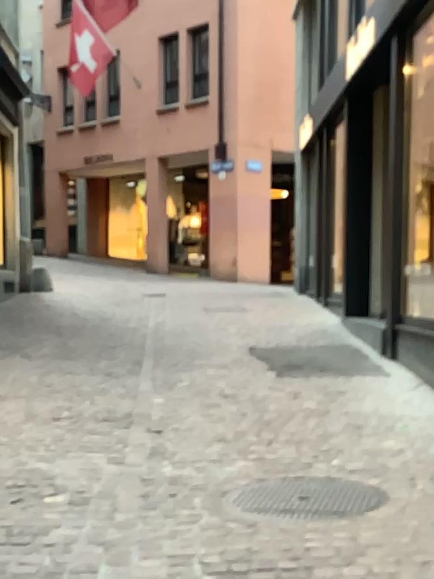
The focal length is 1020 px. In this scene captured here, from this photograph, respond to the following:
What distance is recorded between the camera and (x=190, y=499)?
4438 millimetres

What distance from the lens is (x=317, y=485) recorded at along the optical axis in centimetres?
461

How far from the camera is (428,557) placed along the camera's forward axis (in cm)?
363

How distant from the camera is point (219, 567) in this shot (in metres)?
3.60
